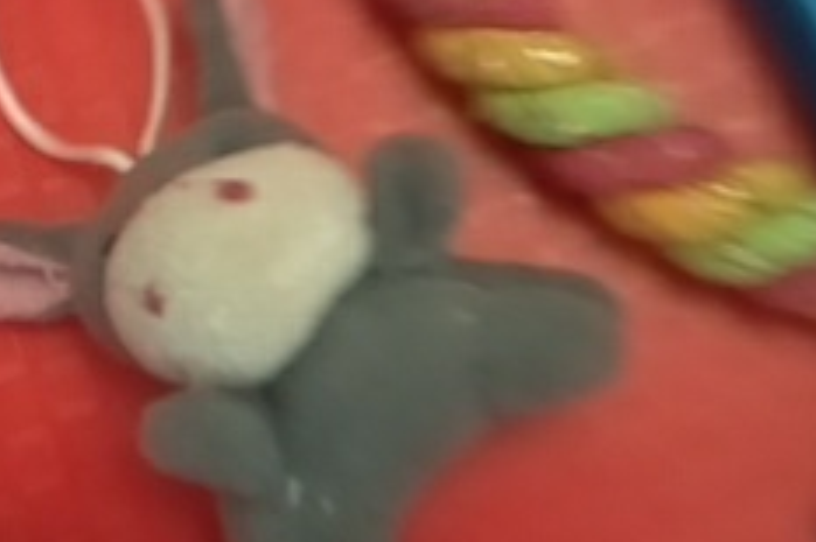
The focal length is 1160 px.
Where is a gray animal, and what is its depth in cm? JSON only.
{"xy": [313, 326], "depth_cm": 12.8}
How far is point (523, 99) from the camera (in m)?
0.151
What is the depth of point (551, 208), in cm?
16.2
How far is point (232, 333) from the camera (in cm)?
12.3
